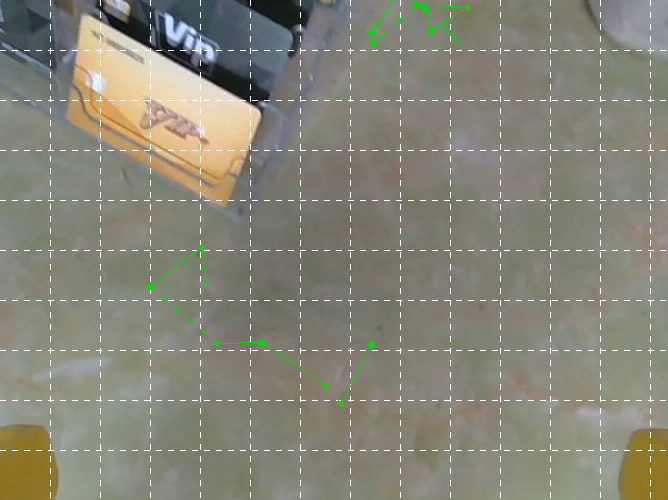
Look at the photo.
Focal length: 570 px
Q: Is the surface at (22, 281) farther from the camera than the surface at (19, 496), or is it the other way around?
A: The surface at (22, 281).
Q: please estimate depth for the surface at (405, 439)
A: 25.3 cm.
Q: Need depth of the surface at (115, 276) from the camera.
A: 25.1 cm.
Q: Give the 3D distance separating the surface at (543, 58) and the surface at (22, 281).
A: 30.6 cm.
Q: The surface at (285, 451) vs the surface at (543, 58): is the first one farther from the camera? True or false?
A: False.
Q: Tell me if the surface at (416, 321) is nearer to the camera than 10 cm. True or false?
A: False.
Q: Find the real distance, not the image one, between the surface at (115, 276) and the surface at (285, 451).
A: 10.6 cm.
